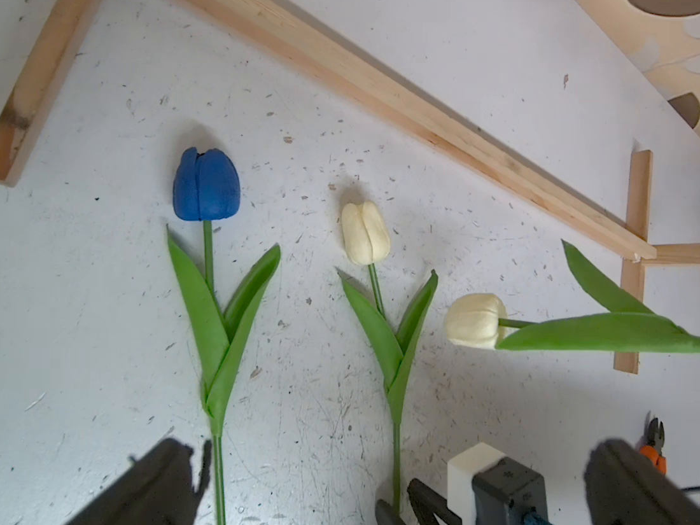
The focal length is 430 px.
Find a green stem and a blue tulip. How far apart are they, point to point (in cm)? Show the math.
Green stem: pixel (219, 479), depth ≈ 25.9 cm
Blue tulip: pixel (207, 177), depth ≈ 24.1 cm
Gap across the image ≈ 17.1 cm
Depth gap = 25.9 - 24.1 = 1.8 cm
Straight-line distance = √(gap across the image² + depth gap²) = √(17.1² + 1.8²) = 17.2 cm
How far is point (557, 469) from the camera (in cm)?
44.5
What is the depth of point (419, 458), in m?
0.347
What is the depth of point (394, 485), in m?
0.331
